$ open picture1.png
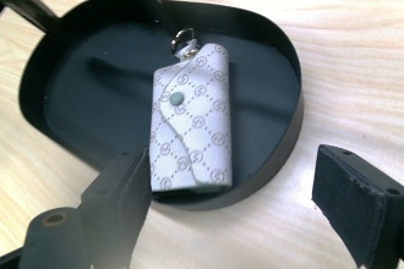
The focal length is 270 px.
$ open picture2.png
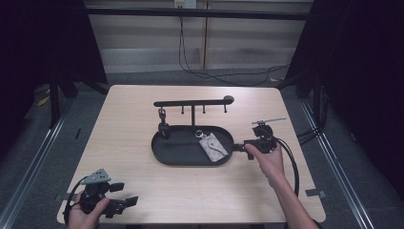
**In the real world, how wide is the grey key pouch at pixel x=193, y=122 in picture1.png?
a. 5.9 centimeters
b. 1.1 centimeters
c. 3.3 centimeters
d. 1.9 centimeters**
a.

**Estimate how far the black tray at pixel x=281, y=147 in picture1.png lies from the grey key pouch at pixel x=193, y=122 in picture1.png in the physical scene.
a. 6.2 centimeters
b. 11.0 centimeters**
a.

